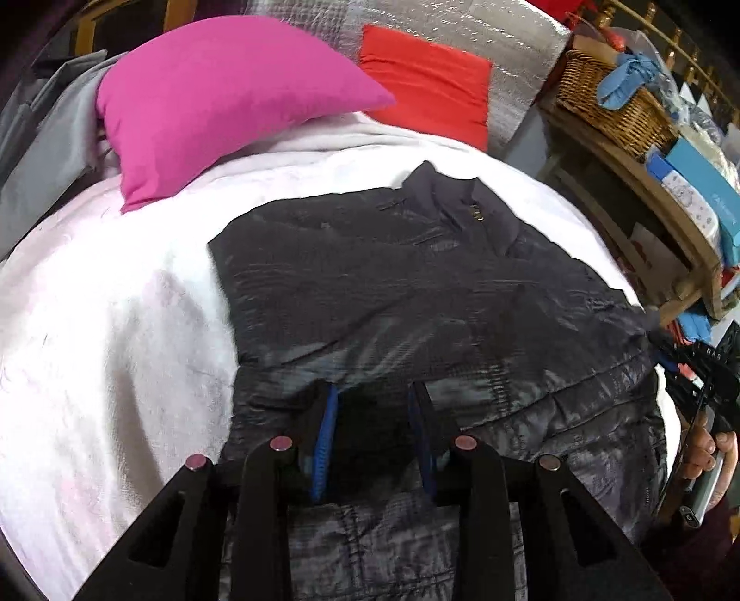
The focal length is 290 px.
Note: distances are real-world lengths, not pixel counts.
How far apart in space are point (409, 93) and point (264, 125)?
47.9 centimetres

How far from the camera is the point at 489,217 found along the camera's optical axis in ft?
1.01

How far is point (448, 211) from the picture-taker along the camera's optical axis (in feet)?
0.95

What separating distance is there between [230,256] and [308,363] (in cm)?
9.7

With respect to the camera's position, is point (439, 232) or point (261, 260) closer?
point (261, 260)

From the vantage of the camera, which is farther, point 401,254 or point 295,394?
point 401,254

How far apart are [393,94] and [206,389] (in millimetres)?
712

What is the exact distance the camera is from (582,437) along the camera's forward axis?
159 mm

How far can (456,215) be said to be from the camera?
288 millimetres

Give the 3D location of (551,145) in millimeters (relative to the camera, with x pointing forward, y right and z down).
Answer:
(795, 714, -676)

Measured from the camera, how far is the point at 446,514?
0.13 metres

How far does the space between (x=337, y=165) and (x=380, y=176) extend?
0.199 ft

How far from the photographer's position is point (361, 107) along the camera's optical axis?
0.32 metres

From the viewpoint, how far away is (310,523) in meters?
0.11

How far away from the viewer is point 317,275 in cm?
16.6

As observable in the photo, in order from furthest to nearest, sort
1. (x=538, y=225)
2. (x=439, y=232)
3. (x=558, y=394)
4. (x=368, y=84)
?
(x=538, y=225), (x=368, y=84), (x=439, y=232), (x=558, y=394)

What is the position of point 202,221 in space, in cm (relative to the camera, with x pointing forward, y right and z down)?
(22.4, -15.8, -9.1)

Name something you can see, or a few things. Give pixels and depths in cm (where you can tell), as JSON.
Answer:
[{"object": "dark quilted jacket", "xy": [416, 287]}, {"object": "white bedspread", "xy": [115, 323]}, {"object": "blue box", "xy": [714, 203]}, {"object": "pink pillow", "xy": [217, 101], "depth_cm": 20.7}]
